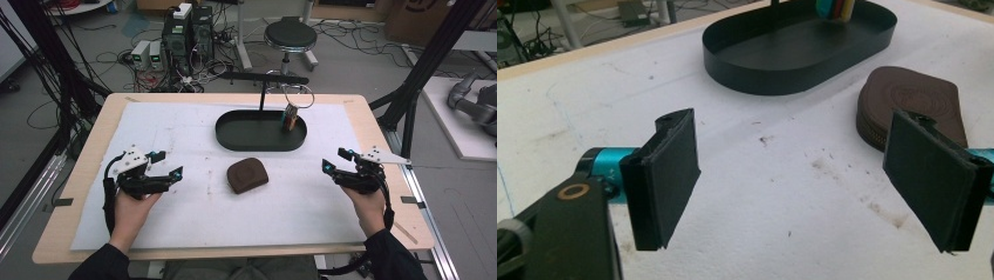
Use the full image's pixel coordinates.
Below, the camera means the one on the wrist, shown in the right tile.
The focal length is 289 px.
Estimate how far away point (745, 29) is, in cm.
40.0
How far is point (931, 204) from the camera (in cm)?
8.1
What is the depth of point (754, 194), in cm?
20.6
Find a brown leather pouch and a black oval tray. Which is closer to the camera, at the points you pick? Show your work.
Brown leather pouch: at (915, 102), depth ≈ 25.1 cm
Black oval tray: at (783, 75), depth ≈ 28.3 cm
Compare the depths: 25.1 < 28.3
Answer: brown leather pouch
